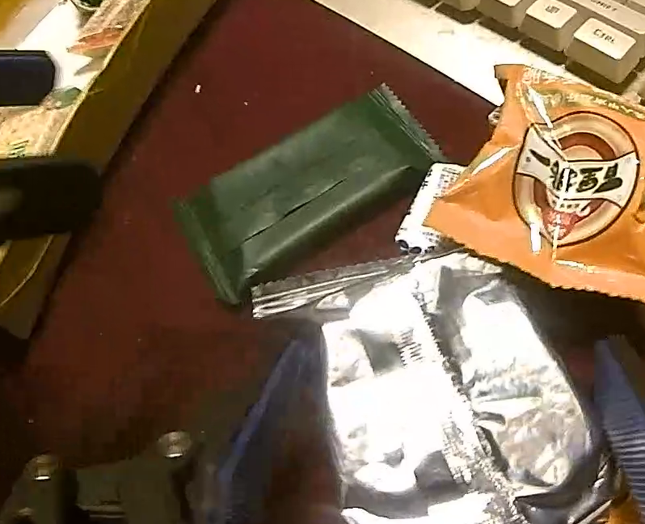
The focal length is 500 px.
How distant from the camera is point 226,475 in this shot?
0.254 feet

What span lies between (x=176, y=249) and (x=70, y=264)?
0.170ft

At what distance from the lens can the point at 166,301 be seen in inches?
6.52

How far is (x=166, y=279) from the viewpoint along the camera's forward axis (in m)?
0.170

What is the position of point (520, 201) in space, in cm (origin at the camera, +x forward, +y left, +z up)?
(11.9, -5.0, 1.5)

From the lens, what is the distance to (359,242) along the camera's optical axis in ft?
0.524

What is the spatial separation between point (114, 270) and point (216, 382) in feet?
0.211

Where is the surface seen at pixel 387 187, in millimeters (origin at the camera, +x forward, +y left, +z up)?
(161, -21, 25)

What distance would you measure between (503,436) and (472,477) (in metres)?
0.011

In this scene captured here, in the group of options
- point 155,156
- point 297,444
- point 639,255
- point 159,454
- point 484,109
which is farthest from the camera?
point 155,156

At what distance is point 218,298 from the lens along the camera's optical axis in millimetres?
160

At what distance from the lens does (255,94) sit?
21.0cm

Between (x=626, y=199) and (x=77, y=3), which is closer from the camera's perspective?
(x=626, y=199)

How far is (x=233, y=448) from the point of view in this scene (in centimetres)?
8.3

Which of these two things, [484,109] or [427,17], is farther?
[427,17]

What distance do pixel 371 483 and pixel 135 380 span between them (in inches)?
3.50

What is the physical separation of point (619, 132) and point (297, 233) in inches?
3.99

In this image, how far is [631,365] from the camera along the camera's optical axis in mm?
87

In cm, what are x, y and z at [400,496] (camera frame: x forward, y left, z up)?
(9.9, -1.4, -5.1)

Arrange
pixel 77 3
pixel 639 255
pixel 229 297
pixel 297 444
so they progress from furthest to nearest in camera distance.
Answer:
1. pixel 77 3
2. pixel 229 297
3. pixel 297 444
4. pixel 639 255

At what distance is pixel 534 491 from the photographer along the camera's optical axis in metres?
0.091

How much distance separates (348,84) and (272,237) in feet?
0.274

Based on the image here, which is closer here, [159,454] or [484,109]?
[159,454]
